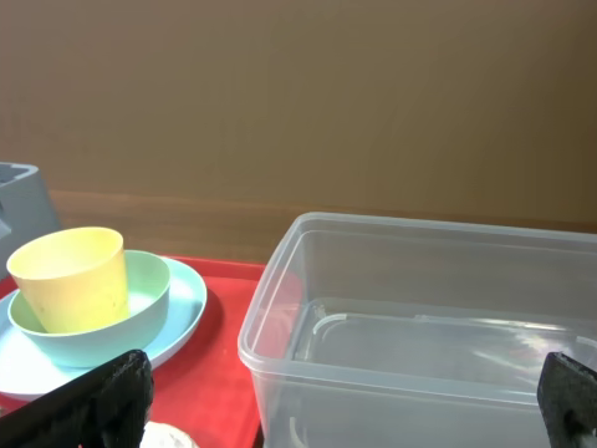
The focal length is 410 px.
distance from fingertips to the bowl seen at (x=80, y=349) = 28 cm
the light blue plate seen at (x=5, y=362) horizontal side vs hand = left
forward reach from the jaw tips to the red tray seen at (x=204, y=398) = 14 cm
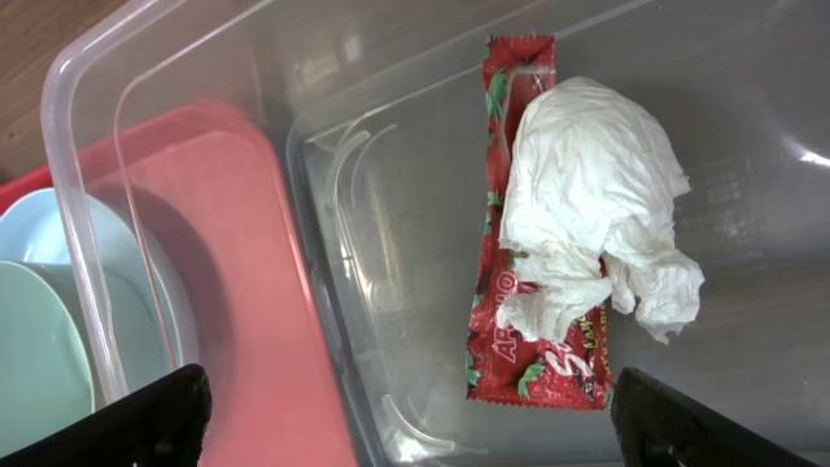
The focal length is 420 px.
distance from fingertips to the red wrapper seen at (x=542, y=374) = 8 cm
